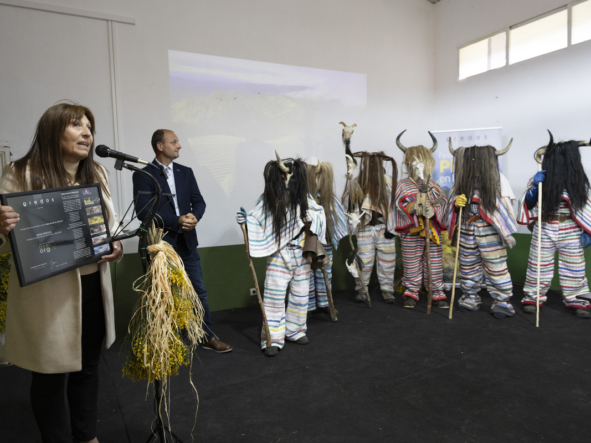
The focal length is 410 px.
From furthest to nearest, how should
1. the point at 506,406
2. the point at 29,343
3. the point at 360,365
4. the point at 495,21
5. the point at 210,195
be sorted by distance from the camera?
1. the point at 495,21
2. the point at 210,195
3. the point at 360,365
4. the point at 506,406
5. the point at 29,343

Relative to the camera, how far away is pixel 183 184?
10.4 feet

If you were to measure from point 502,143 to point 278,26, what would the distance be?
9.91 ft

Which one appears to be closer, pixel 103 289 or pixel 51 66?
pixel 103 289

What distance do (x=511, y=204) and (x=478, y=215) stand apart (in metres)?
0.32

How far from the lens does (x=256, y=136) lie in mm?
4492

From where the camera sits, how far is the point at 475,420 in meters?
2.18

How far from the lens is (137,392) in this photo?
2569 millimetres

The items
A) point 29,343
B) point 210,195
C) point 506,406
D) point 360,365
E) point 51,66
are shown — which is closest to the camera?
point 29,343

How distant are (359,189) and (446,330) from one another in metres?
1.59

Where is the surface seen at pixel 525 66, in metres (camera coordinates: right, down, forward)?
(2.68, -1.81, 4.86)

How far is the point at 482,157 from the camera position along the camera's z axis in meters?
3.84

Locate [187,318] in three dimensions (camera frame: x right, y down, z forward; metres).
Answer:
(-0.41, 0.37, 1.57)

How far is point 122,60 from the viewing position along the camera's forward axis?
147 inches

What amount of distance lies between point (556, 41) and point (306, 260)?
3840 millimetres

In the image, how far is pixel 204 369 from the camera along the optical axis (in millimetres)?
2898

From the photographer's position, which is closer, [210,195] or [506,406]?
[506,406]

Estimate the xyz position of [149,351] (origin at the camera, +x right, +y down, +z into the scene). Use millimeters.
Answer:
(-527, 471, 1480)

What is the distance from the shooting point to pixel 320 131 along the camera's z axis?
194 inches

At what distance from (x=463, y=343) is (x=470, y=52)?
4.03 m

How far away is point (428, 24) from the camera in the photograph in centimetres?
588

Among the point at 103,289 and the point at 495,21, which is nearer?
the point at 103,289

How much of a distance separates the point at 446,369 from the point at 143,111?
3363 millimetres
